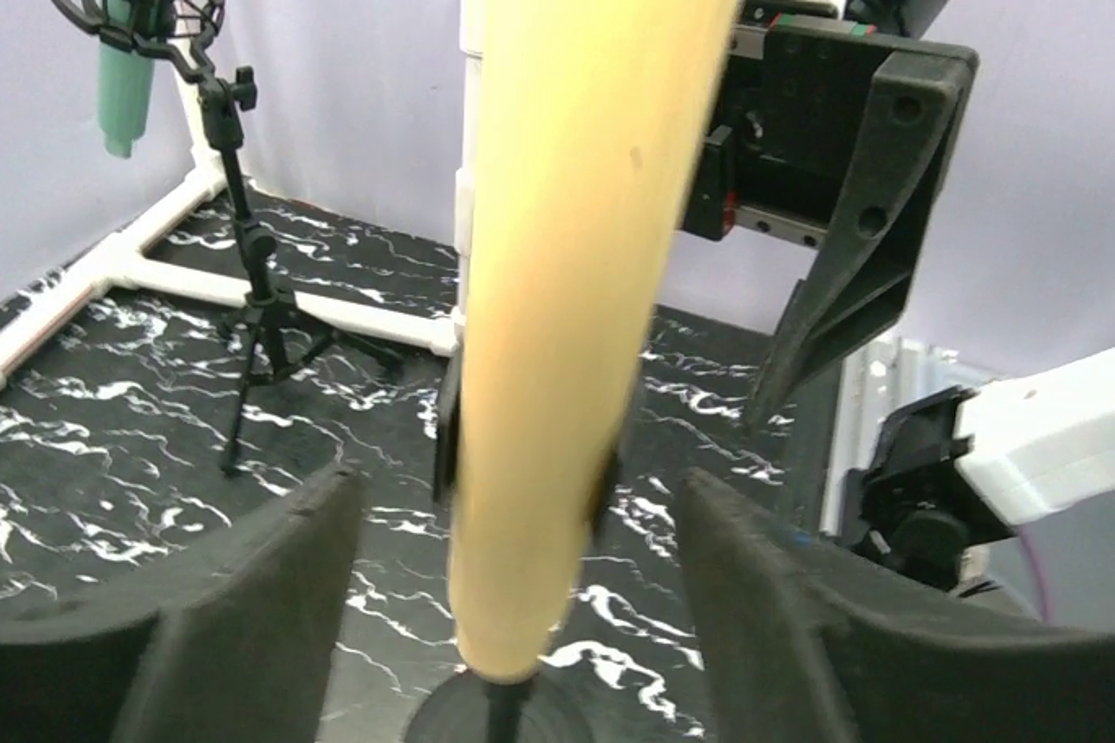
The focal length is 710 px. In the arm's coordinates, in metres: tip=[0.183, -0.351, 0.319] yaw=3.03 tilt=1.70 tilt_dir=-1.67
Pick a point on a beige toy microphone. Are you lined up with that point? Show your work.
Beige toy microphone: at (603, 65)
Going straight down, the gripper lands at: (514, 481)
Offset right in the image ≈ 0.006 m
Offset up in the image ≈ -0.005 m (as if seen from straight overhead; perspective puts the point's pixel above the landing spot)
Image right, in the arm's axes = (cos(yaw), sin(yaw)) = (cos(3.03), sin(3.03)) = (-0.994, 0.111)
Image up, in the arm's axes = (-sin(yaw), cos(yaw)) = (-0.111, -0.994)
Move = offset right × image right + offset up × image up = 0.006 × (-0.994, 0.111) + (-0.005) × (-0.111, -0.994) = (-0.005, 0.006) m
New position = tip + move = (0.183, -0.351) + (-0.005, 0.006) = (0.178, -0.345) m
Distance to move = √((-0.005)² + 0.006²) = 0.008 m
Lined up (within 0.02 m)? 0.008 < 0.02, so yes
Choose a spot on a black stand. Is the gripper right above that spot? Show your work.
Black stand: at (272, 313)
Going straight down, the gripper lands at: (514, 481)
Offset right in the image ≈ -0.172 m
Offset up in the image ≈ 0.332 m
Image right, in the arm's axes = (cos(yaw), sin(yaw)) = (cos(3.03), sin(3.03)) = (-0.994, 0.111)
Image up, in the arm's axes = (-sin(yaw), cos(yaw)) = (-0.111, -0.994)
Move = offset right × image right + offset up × image up = -0.172 × (-0.994, 0.111) + 0.332 × (-0.111, -0.994) = (0.134, -0.349) m
New position = tip + move = (0.183, -0.351) + (0.134, -0.349) = (0.317, -0.700) m
Distance to move = √(0.134² + (-0.349)²) = 0.374 m
Lined up (within 0.02 m)? 0.374 ≥ 0.02, so no
